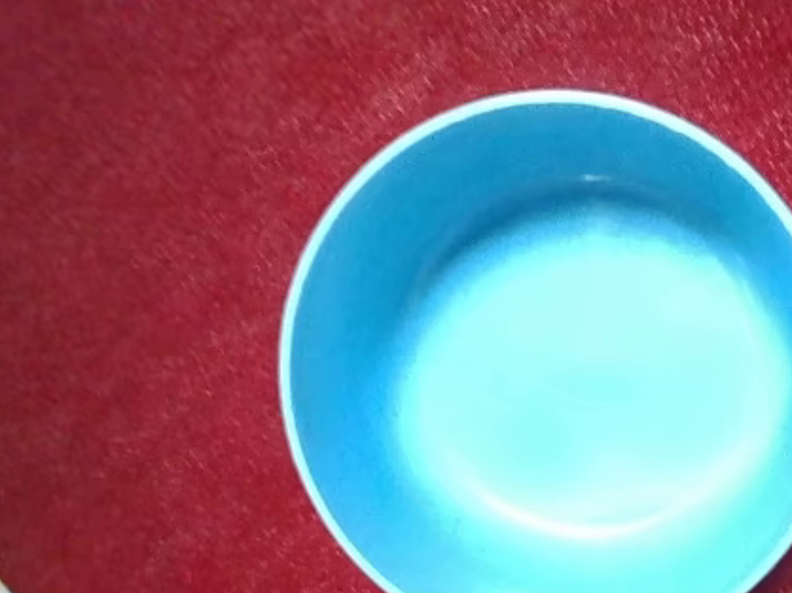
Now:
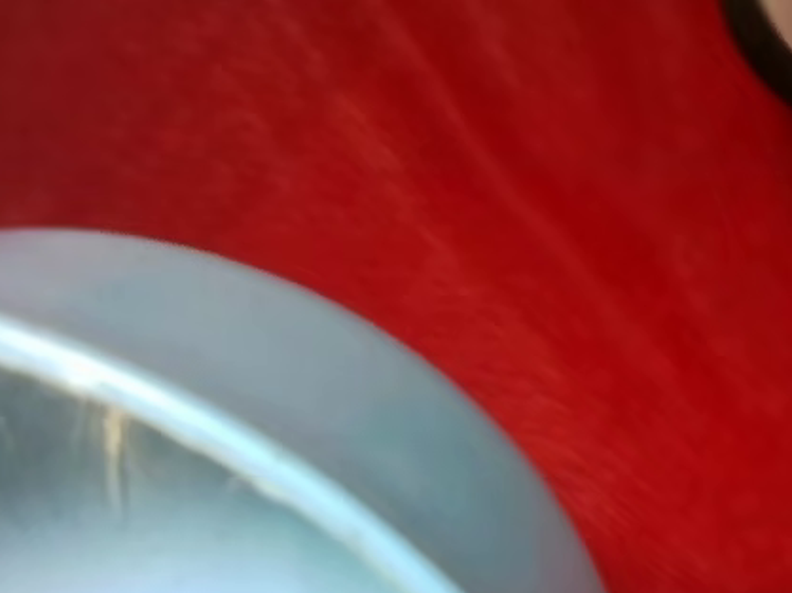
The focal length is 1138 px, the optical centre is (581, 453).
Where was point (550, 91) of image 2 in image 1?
out of view
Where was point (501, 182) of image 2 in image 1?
out of view
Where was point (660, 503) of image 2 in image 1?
out of view
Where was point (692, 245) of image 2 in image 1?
out of view
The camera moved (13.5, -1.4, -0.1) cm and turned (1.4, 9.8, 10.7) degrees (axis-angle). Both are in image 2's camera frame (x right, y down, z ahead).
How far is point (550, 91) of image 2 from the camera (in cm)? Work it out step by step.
In image 1: out of view, so can't triangulate
Depth: about 28.2 cm
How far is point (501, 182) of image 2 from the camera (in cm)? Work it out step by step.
In image 1: out of view, so can't triangulate
Depth: about 28.5 cm
